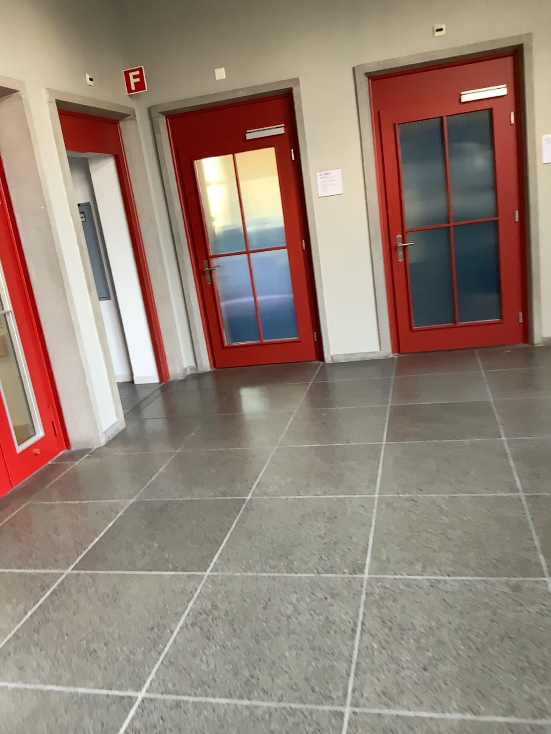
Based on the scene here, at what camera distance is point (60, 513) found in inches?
135

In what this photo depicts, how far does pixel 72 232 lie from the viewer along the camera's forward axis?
4.27 meters

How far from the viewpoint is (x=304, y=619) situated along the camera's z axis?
2.28 m

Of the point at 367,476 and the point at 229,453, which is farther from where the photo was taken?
the point at 229,453

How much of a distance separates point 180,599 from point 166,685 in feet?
1.50

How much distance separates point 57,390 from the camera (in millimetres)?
4324

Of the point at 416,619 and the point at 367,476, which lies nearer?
the point at 416,619

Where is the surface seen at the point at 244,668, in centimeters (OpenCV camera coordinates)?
(-11, 103, 208)

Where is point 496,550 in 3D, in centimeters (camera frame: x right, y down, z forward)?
(91, 77, 254)

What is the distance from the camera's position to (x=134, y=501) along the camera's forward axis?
135 inches

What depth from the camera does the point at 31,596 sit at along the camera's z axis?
268 cm

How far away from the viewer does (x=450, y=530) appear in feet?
8.94

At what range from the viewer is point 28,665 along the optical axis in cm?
226

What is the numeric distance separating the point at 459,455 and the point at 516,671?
1.60 meters

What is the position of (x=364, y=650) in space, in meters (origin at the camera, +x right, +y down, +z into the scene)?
(0.30, 0.98, 2.09)

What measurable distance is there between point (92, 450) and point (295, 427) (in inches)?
56.9

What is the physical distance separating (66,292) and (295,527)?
236 cm

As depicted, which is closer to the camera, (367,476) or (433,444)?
(367,476)

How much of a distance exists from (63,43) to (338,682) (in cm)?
444

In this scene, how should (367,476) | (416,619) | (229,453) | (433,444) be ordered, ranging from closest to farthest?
(416,619), (367,476), (433,444), (229,453)

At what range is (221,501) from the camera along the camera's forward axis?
3.30 metres

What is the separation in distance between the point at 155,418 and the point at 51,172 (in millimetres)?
1931

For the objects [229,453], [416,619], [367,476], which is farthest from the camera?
[229,453]
